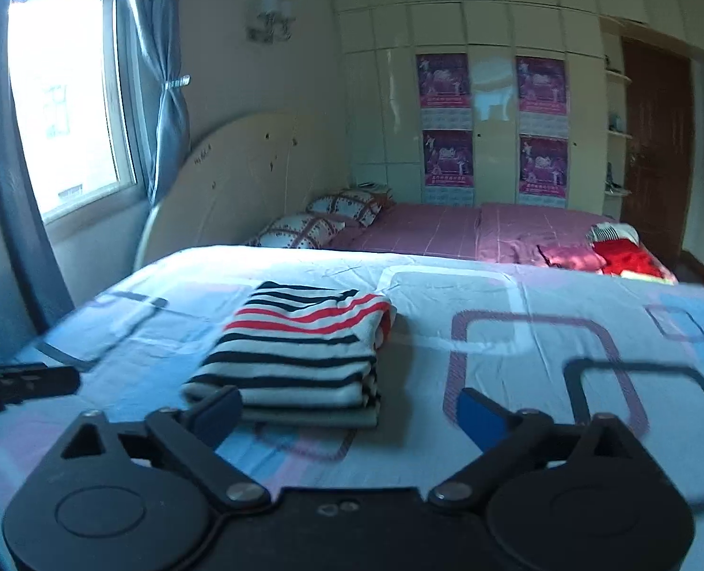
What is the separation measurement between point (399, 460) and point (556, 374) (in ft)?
0.79

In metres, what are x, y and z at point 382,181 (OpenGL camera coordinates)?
(0.246, 0.850, -2.783)

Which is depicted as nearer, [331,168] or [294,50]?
[294,50]

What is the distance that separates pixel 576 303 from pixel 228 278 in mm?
689

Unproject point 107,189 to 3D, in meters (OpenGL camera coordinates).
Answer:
(-0.871, 0.362, -1.013)

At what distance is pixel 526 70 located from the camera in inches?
78.76

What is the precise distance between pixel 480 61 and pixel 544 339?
247.4 cm

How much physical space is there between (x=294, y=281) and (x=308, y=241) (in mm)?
751

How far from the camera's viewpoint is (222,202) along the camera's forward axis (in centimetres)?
141.5

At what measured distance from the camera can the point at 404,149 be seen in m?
2.61

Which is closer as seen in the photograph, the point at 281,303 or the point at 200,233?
the point at 281,303

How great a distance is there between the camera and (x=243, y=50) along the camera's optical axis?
1.44 m

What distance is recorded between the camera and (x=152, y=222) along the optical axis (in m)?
1.08

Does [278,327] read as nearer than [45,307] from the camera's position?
Yes

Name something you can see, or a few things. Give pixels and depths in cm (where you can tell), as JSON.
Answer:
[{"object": "curved headboard", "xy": [236, 175], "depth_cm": 148.3}, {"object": "pink cover", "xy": [479, 227]}]

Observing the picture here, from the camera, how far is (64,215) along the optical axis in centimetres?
83.5

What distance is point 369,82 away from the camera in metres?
2.42

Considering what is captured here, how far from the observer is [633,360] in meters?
0.38
